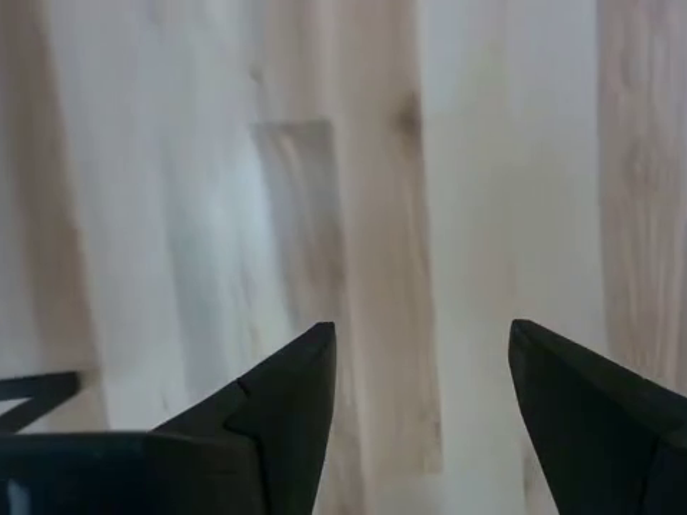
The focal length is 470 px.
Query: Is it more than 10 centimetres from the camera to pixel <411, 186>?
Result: Yes
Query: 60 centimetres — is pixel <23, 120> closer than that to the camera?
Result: Yes
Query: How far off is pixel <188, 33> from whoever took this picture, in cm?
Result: Its depth is about 22.6 centimetres.
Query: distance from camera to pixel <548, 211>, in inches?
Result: About 8.9 inches from the camera.
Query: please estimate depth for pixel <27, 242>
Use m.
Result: Roughly 0.242 metres from the viewpoint.
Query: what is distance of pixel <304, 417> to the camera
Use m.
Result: Maybe 0.078 metres.
